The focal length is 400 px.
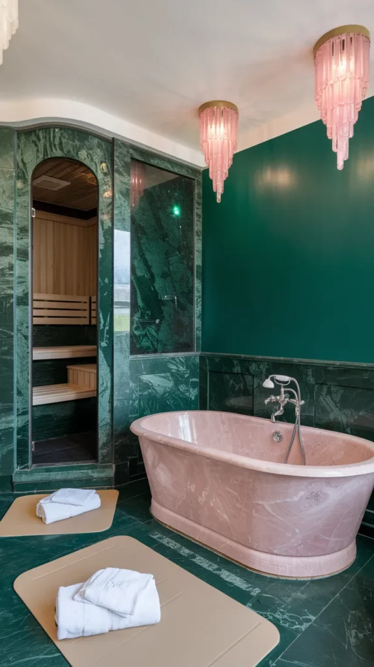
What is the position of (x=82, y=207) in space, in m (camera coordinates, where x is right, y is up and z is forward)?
(-1.33, 1.60, 5.10)

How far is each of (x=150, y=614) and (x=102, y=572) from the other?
27 centimetres

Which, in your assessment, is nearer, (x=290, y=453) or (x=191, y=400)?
(x=290, y=453)

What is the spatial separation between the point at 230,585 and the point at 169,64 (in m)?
2.87

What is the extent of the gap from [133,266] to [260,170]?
1275 millimetres

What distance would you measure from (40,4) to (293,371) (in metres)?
2.59

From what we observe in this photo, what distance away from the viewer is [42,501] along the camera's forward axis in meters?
2.61

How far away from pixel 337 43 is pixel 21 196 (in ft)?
7.30

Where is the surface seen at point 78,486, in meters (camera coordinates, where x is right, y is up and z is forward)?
(-0.83, -1.17, 3.06)

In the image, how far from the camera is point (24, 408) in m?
2.97

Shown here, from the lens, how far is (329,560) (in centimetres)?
201

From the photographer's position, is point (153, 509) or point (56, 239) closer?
point (153, 509)

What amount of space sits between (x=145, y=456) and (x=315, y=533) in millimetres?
1107

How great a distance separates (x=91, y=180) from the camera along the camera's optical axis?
4121 millimetres

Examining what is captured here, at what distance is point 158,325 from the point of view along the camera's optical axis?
137 inches

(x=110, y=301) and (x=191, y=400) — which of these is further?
(x=191, y=400)

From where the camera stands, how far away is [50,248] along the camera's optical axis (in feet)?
16.5

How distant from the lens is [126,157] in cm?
317

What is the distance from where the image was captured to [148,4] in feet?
6.36

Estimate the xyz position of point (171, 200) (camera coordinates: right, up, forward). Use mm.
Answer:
(-135, 1175, 3547)

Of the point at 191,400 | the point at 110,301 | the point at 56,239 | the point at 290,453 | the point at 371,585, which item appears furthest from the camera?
the point at 56,239

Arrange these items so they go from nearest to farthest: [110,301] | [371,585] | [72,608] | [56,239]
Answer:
[72,608] → [371,585] → [110,301] → [56,239]

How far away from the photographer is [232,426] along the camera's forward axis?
2.95 m
